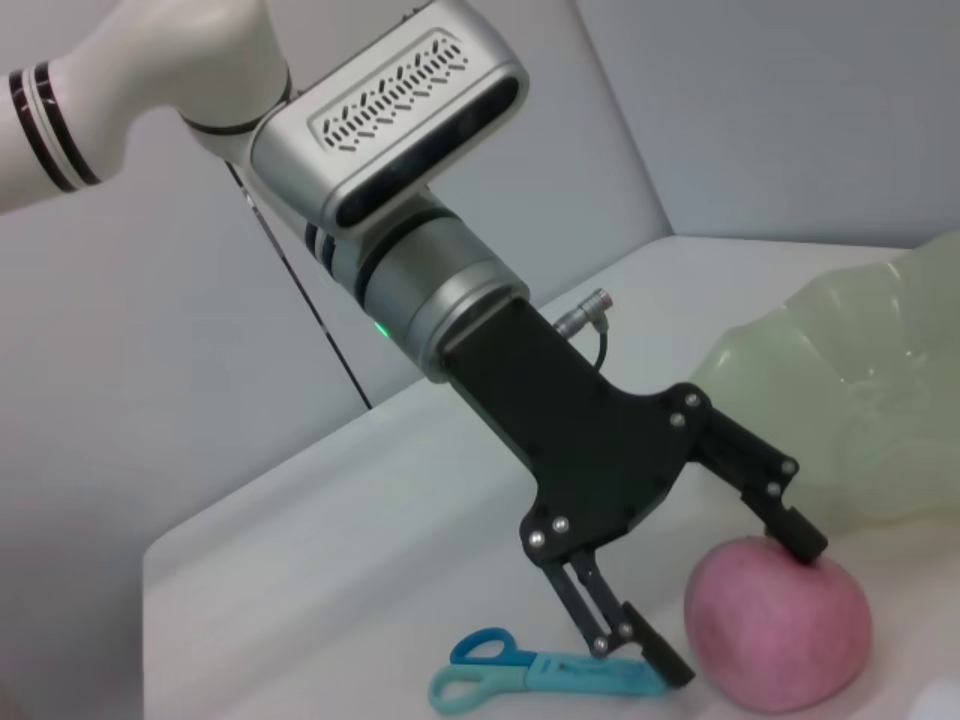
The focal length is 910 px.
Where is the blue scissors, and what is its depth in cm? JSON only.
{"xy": [543, 680], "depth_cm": 40.7}
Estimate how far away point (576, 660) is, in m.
0.408
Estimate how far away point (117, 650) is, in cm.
82.6
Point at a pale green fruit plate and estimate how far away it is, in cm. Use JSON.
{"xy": [840, 383], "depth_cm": 50.5}
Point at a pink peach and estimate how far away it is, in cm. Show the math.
Pixel: (783, 627)
Opposite edges: (684, 625), (872, 625)
Size in pixels = 872 - 684 = 188 px
True size ~ 6.7 cm
Distance from the camera = focal length * true size / size in pixels = 910 * 6.7 / 188 = 32.4 cm
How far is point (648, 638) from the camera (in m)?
0.330
